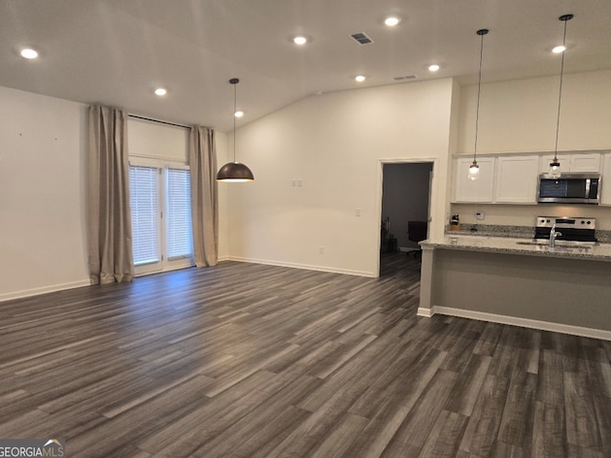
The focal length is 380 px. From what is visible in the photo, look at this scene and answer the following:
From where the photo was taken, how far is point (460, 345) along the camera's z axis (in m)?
3.82

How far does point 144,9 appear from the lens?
3.96m

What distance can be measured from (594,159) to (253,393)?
18.9 feet

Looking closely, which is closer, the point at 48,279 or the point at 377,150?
the point at 48,279

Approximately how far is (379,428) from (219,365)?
4.89 ft

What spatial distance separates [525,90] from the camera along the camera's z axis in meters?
6.20

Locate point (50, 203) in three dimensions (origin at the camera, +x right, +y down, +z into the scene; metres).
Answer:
(-3.73, -0.38, 5.63)

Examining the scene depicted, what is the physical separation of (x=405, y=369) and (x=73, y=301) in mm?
4464

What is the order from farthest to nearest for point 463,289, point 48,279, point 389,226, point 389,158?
1. point 389,226
2. point 389,158
3. point 48,279
4. point 463,289

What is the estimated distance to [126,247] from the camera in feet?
21.5

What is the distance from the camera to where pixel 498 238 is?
5.74m

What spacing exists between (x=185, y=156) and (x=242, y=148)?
127cm

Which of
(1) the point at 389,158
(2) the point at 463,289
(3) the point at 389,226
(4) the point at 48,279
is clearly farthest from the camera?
(3) the point at 389,226

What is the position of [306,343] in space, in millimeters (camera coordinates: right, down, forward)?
(10, 1140, 3830)

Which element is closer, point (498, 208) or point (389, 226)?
point (498, 208)

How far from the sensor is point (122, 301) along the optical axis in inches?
208

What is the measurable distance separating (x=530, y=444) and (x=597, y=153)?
4942 millimetres

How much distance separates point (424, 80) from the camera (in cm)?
630

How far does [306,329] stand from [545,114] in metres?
5.17

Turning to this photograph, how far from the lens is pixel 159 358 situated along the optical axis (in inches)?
134

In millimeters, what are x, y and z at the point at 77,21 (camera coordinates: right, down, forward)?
(-2397, -2178, 4037)

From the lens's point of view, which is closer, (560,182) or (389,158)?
(560,182)

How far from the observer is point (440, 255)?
4.88m
